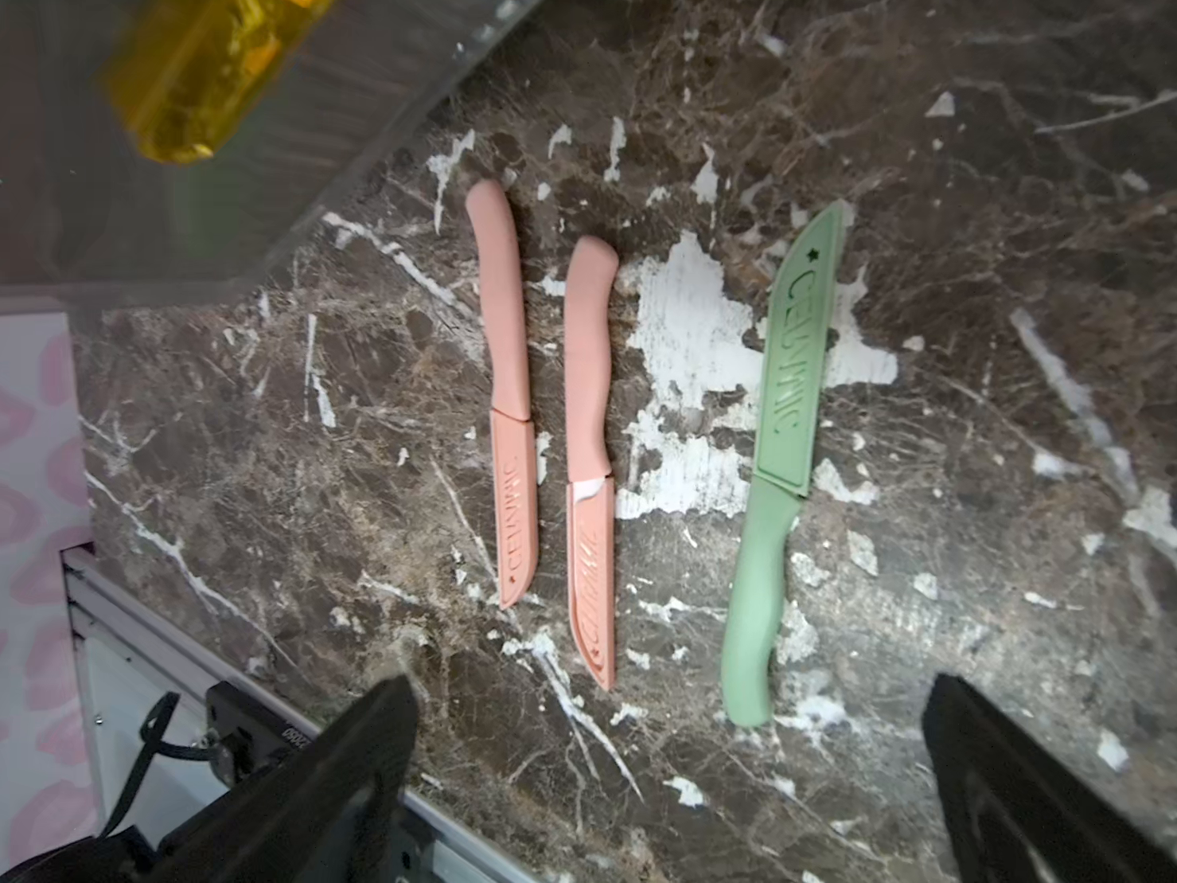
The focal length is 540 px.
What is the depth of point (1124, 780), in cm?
15.8
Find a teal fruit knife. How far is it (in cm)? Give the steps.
Location: (807, 277)
Edges: (743, 725), (812, 221)
Span in pixels = sqrt((812 - 743)^2 + (725 - 221)^2) = 509 px
Real span ≈ 16.7 cm
Depth = focal length * real span / span in pixels = 540 * 16.7 / 509 = 17.7 cm
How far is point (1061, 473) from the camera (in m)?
0.153
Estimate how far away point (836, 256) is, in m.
0.167
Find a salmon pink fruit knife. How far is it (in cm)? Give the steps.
Location: (489, 211)
Edges: (488, 180), (523, 593)
Span in pixels = sqrt((523 - 488)^2 + (593 - 180)^2) = 414 px
Real span ≈ 16.0 cm
Depth = focal length * real span / span in pixels = 540 * 16.0 / 414 = 20.9 cm
